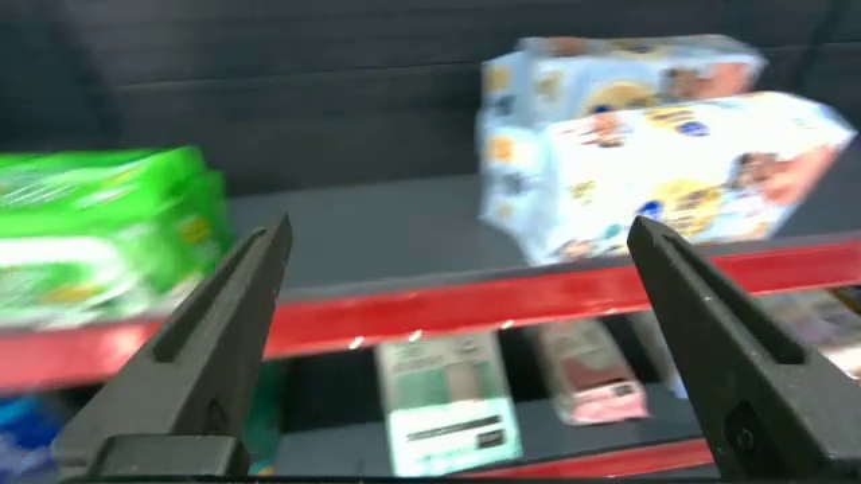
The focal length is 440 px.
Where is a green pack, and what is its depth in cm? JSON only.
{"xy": [101, 249], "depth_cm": 28.4}
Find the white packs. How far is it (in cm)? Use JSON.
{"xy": [673, 162], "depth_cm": 27.6}
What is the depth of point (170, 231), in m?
0.283
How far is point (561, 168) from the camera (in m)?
0.295
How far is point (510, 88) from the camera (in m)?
0.432
